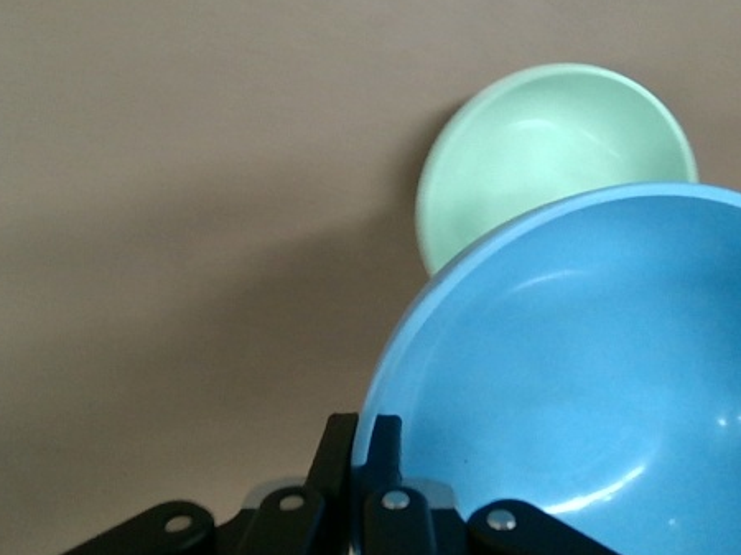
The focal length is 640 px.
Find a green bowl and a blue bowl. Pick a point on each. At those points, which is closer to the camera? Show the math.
Green bowl: pixel (554, 132), depth ≈ 32.7 cm
Blue bowl: pixel (652, 363), depth ≈ 17.7 cm
Compare the depths: 17.7 < 32.7
Answer: blue bowl
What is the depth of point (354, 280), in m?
0.35
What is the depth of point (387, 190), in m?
0.34
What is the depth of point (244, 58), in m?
0.31
